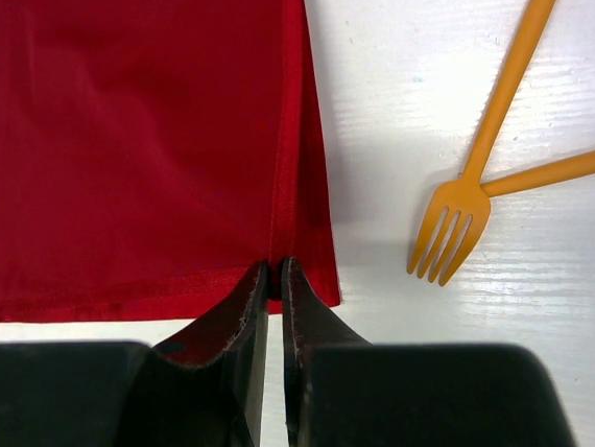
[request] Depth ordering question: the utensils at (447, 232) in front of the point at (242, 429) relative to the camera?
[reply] no
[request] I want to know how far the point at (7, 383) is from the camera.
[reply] roughly 3.2 centimeters
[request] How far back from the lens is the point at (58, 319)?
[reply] roughly 25.0 centimeters
